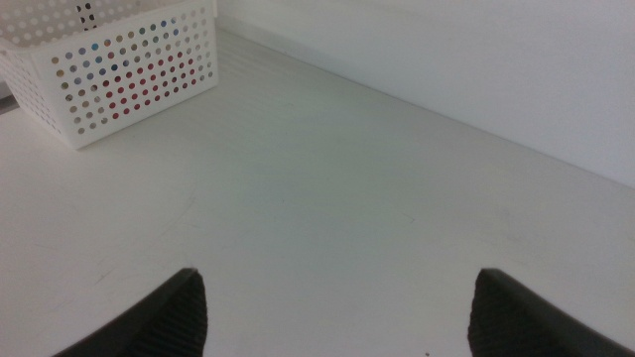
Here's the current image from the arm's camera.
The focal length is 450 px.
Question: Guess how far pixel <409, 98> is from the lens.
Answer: Roughly 69.3 cm from the viewpoint.

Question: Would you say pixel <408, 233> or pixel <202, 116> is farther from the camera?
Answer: I'd go with pixel <202, 116>.

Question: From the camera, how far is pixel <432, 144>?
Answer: Its depth is about 60.9 cm.

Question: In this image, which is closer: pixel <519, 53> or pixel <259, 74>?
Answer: Pixel <519, 53> is in front.

